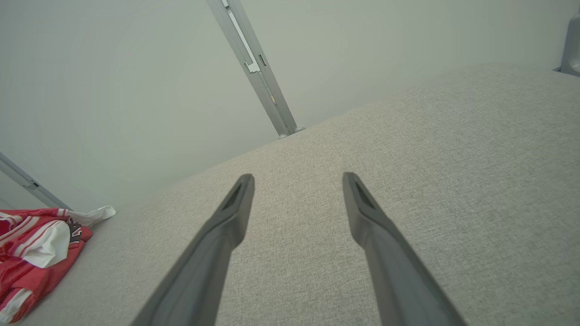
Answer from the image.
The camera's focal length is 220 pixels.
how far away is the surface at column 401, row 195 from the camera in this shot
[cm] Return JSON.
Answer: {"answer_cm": 23.1}
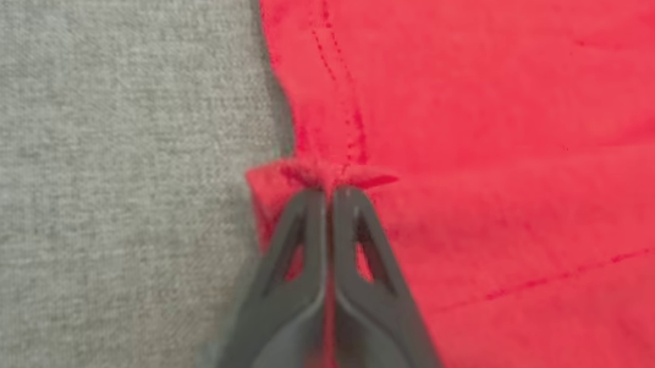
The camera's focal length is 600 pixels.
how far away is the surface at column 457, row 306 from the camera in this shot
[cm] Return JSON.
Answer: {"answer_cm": 12.0}
